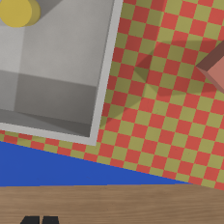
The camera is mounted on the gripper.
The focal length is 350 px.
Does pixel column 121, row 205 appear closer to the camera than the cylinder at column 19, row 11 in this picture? no
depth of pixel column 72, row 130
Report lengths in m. ~0.341 m
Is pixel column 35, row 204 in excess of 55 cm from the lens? yes
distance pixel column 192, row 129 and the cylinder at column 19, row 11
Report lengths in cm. ~21.8 cm
